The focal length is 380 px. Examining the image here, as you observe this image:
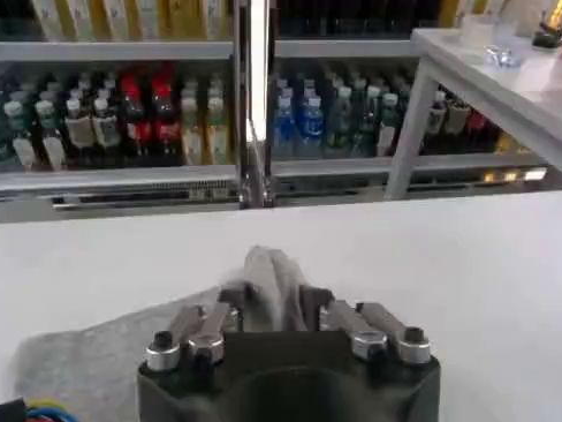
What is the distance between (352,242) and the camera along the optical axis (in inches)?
10.05

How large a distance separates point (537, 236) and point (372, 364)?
0.732 ft

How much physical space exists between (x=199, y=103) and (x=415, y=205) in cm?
83.7

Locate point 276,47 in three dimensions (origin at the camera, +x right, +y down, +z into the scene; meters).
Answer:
(-0.010, -0.373, 0.879)

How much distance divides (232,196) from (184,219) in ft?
2.57

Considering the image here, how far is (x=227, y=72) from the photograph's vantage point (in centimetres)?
105.0

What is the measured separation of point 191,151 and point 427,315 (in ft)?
2.94

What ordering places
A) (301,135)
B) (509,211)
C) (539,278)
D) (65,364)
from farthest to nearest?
(301,135) > (509,211) > (539,278) > (65,364)

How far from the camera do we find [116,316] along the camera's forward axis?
193mm

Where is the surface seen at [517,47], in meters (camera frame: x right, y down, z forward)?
(0.375, -0.258, 0.617)

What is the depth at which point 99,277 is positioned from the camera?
210 mm

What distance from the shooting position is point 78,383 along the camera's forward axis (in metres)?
0.16

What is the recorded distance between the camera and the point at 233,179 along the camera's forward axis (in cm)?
101.2

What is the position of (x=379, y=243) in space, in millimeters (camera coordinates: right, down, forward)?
(66, 22, 257)

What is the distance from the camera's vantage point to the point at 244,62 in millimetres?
842

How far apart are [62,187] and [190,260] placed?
86.1cm

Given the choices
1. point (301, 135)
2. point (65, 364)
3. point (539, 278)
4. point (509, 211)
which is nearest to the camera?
point (65, 364)

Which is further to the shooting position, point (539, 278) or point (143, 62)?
point (143, 62)

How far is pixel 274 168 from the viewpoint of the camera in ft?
3.46

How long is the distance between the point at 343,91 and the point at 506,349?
2.924 ft

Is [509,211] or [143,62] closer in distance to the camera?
[509,211]

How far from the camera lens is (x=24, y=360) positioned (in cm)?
16.9
